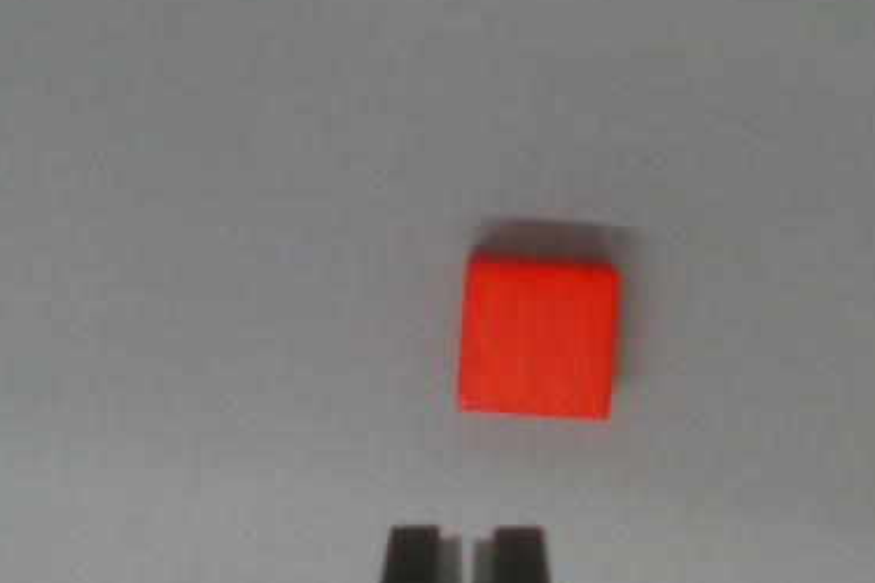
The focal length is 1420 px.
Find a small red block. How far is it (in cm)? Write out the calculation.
Position in the image: (537, 315)
Edges: (533, 414), (543, 260)
Size in the image = √((543 - 533)² + (414 - 260)²) = 154 px
True size ≈ 4.3 cm
Distance = focal length × true size / size in the image = 1420 × 4.3 / 154 = 39.6 cm
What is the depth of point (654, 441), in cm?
42.9
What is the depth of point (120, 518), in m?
0.433
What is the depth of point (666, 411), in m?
0.429
